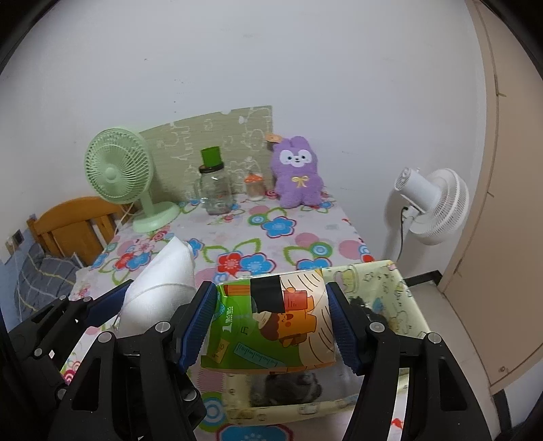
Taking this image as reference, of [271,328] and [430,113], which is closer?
[271,328]

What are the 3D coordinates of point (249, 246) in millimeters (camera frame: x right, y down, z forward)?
(-44, 31, 449)

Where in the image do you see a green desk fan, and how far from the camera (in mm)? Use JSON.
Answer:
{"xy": [118, 176], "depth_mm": 409}

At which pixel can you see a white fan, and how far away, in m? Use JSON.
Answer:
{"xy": [434, 204], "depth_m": 0.528}

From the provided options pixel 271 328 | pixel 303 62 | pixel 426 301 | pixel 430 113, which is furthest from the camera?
pixel 426 301

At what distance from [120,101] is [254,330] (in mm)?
802

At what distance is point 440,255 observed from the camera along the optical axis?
3.145ft

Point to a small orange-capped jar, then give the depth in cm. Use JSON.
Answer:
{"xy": [254, 187], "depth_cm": 61.0}

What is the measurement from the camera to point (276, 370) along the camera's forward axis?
3.40 inches

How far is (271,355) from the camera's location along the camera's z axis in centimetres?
8.8

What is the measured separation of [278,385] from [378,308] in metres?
0.17

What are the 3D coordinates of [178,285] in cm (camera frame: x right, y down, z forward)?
(-5.5, 3.2, 11.5)

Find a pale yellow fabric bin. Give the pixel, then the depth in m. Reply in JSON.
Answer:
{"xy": [390, 288], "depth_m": 0.220}

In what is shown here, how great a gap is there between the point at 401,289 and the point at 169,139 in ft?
2.35

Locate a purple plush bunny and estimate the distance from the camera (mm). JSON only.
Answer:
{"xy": [297, 171], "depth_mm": 551}

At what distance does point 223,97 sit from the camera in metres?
0.53

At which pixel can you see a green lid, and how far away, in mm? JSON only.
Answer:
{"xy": [211, 157], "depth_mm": 505}

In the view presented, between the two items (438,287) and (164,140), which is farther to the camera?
(438,287)

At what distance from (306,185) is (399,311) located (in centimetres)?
42.3

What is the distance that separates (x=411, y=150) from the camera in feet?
2.06

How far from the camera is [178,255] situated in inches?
5.12

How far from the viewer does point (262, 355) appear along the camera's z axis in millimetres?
89

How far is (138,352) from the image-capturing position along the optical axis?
0.06 metres
